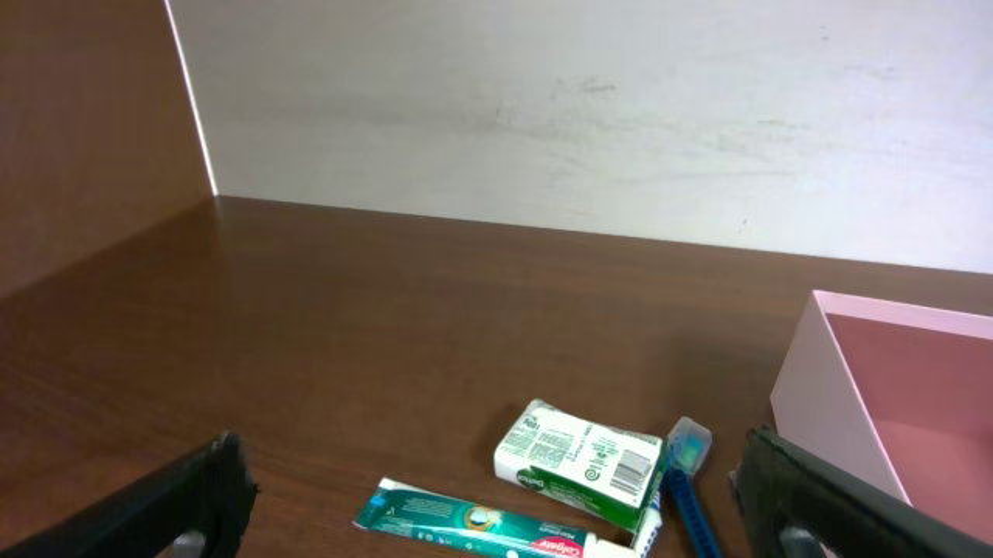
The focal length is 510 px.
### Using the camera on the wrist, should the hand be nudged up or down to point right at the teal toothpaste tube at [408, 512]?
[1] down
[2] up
[1]

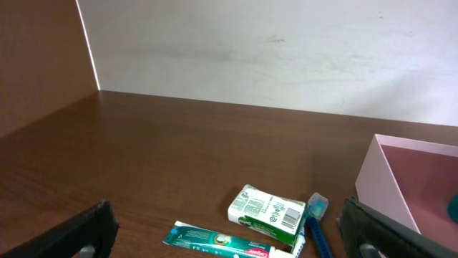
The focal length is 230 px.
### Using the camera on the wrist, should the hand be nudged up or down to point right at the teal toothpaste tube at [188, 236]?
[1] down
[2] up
[1]

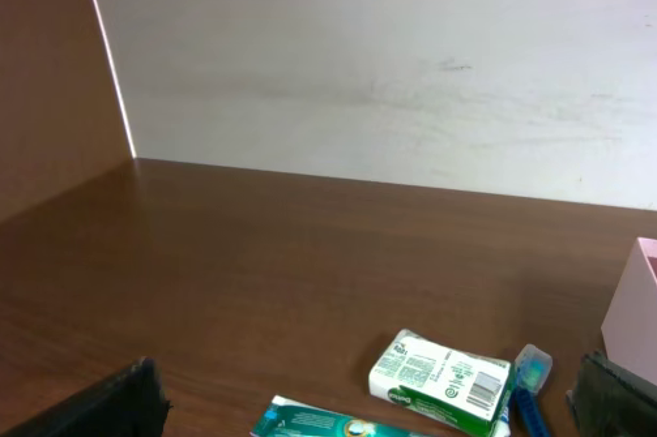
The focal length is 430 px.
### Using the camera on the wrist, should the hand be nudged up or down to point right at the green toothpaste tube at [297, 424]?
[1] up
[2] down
[2]

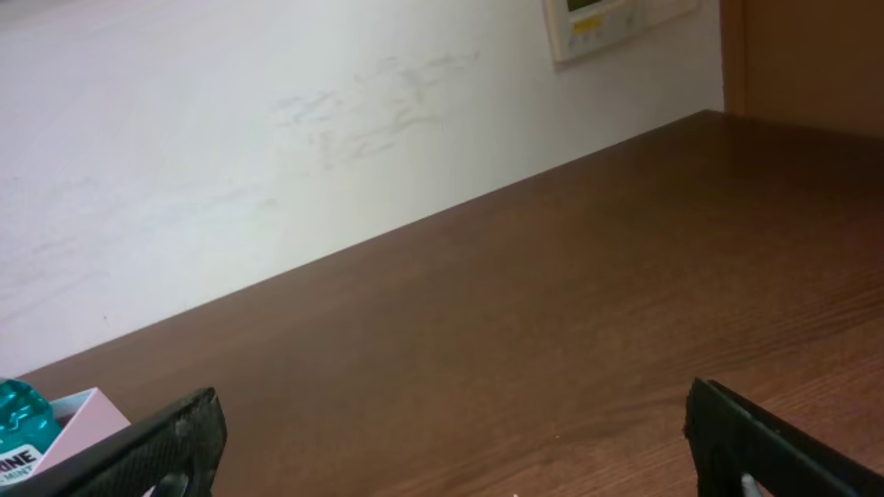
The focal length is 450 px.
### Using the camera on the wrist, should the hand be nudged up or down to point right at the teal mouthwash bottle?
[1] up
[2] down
[2]

